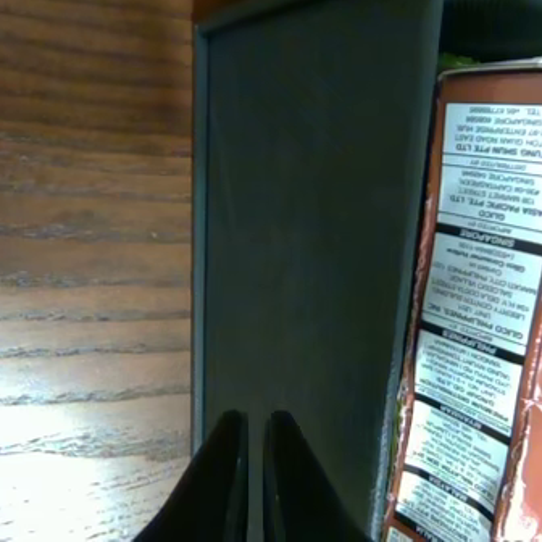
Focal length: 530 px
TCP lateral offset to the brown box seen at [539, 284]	right 4.2 centimeters
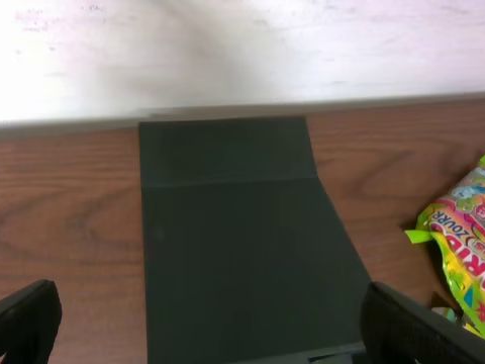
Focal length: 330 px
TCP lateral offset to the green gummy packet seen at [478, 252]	right 28.2 centimeters
